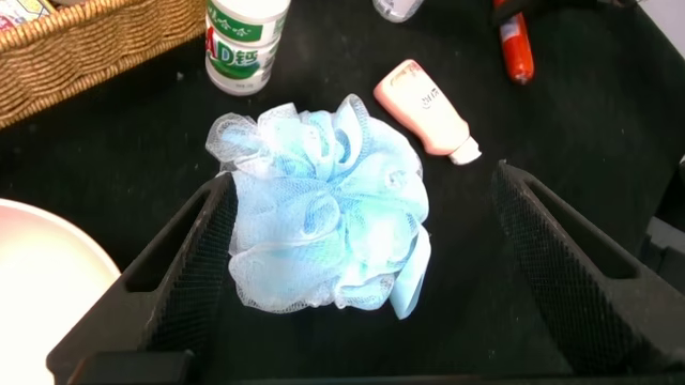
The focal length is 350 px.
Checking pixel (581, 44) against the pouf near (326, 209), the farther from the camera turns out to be pixel (581, 44).
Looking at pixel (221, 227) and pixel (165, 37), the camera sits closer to pixel (221, 227).
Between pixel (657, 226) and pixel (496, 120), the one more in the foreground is pixel (496, 120).
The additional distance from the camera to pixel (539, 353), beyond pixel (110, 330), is 25.4 centimetres.
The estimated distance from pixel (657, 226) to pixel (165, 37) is 63.8 centimetres.
